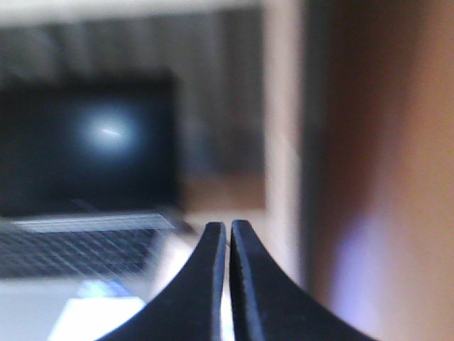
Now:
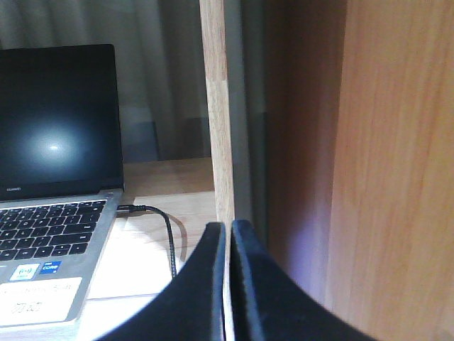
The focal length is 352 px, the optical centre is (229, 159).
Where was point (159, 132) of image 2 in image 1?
[211, 143]
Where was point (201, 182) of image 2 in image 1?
[251, 198]
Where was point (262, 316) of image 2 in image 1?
on the gripper
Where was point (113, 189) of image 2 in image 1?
[167, 204]
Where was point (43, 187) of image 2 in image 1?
[104, 199]
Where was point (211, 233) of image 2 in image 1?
on the gripper
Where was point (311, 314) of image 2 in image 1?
on the gripper
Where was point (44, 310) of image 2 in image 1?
[107, 329]
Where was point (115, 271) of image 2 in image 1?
hidden
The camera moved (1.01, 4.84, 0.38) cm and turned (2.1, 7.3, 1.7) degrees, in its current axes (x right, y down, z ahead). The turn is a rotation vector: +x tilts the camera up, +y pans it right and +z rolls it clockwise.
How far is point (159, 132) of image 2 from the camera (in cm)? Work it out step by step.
Match in image 1: (211, 143)
Lens distortion: small
Corrected for the turn = (211, 143) rotated by (-2.1, -7.3, -1.7) degrees = (165, 157)
Disparity in y = 157 - 132 = 25 px
Pixels from centre = 157 - 159 = -2 px
Depth = (focal length * move down - pixels from centre * move ahead) / disparity = (352 * 4.84 - (-2) * 0.38) / 25 = (1703.68 - (-0.76)) / 25 = 1704.44 / 25 = 68.2 cm
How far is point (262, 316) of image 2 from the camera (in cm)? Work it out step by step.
Match in image 1: it moves with the camera, so can't triangulate
Depth by eye: about 6.6 cm
